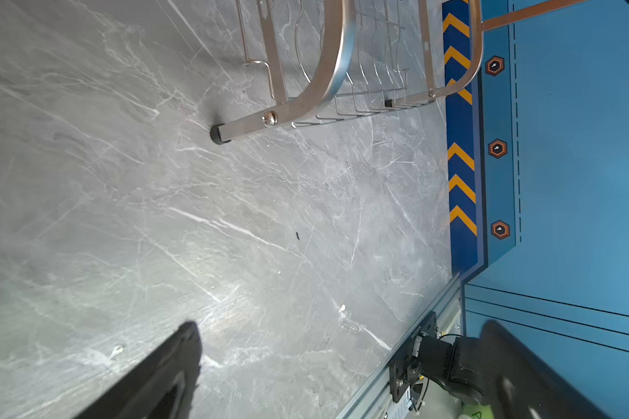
Question: For the fingers to point straight at the dish rack located at (358,81), how much horizontal and vertical travel is needed?
1. 1.2 in to the left, 0.8 in up
2. 1.2 in to the right, 0.8 in up
Answer: 2.

Question: How much reach is still needed along the approach axis to get level with the dish rack located at (358,81)?
1. 9.3 in
2. 6.0 in
3. 22.3 in
4. 14.4 in
Answer: 4.

